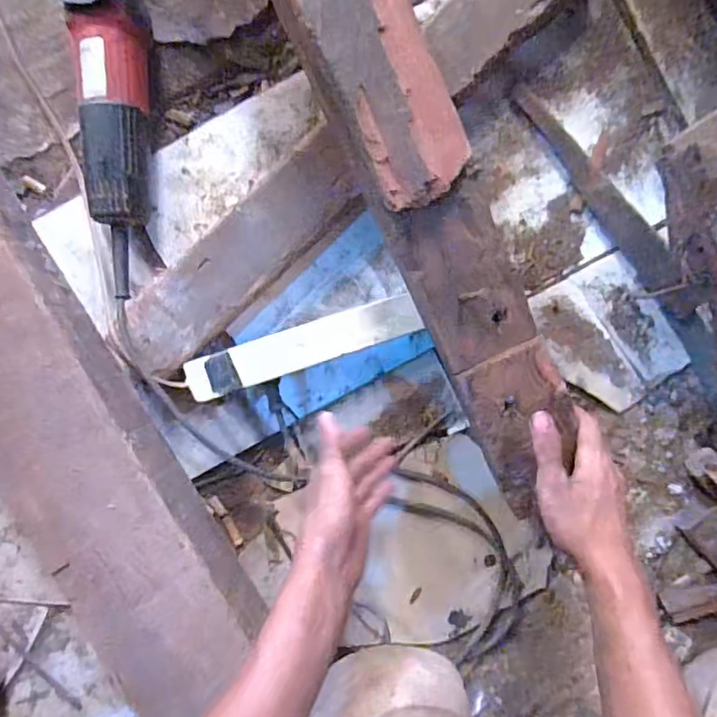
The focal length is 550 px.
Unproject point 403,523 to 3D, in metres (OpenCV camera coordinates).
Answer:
(0.047, 0.177, 0.586)

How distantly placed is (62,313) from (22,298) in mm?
32

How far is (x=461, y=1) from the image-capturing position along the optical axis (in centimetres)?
50.4

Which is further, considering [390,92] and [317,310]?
[317,310]

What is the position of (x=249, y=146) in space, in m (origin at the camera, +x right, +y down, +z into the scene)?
(-0.112, -0.215, 0.554)

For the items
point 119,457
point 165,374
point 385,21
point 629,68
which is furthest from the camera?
point 629,68

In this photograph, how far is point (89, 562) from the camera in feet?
1.468

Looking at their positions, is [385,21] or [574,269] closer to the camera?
[385,21]

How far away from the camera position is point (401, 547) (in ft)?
1.929

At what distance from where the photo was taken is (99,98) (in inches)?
19.28

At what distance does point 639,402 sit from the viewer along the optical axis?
1.909 ft

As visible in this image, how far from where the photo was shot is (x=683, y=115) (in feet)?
1.852

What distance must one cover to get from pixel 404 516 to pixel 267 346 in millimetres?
240

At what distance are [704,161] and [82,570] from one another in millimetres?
590

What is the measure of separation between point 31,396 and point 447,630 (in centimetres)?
47.2

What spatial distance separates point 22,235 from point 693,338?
2.147ft

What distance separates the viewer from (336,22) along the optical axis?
38.2 cm

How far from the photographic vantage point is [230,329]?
1.847 ft

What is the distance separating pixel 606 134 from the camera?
22.30 inches

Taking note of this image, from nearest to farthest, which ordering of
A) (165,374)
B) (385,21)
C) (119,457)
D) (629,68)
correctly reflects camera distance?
1. (385,21)
2. (119,457)
3. (165,374)
4. (629,68)

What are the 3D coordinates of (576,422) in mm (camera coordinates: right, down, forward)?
(186, 55, 472)

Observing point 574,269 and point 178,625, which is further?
point 574,269

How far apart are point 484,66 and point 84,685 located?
752 mm
